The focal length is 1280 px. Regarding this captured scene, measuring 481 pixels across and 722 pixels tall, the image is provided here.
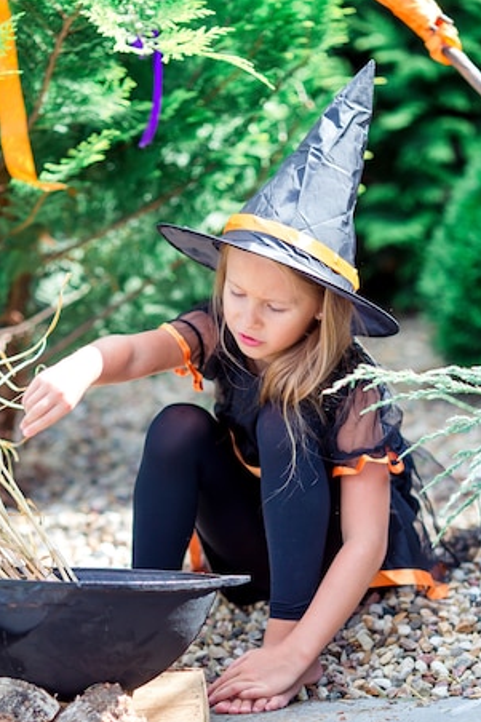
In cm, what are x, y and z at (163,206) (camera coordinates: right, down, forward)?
(-22, -44, 370)

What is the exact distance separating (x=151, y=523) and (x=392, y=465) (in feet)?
1.59

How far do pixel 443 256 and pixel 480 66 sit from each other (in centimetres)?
138

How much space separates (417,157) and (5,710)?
15.9 ft

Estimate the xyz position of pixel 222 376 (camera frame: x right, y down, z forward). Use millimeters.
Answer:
(-37, 32, 2672)

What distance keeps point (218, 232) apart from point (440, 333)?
1.94 meters

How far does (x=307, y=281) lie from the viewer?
2404 millimetres

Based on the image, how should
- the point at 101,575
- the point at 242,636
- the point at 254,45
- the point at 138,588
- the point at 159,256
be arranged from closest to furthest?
the point at 138,588
the point at 101,575
the point at 242,636
the point at 254,45
the point at 159,256

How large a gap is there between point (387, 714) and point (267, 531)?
0.40 metres

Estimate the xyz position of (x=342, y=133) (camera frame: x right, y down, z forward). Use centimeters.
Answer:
(19, -43, 243)

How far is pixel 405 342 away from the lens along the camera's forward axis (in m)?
6.42

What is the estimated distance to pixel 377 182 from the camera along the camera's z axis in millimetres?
6760

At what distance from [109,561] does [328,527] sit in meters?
0.93

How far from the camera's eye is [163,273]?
3.98 meters

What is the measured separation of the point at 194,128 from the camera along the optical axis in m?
3.48

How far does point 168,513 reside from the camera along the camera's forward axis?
98.3 inches

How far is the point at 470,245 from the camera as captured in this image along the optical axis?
5208 millimetres

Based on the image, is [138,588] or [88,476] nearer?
[138,588]

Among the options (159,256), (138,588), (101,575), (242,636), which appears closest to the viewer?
(138,588)

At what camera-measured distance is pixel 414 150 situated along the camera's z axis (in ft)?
21.0

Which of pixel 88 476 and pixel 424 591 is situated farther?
pixel 88 476

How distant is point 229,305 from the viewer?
2.41 m

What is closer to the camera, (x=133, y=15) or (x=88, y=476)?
(x=133, y=15)
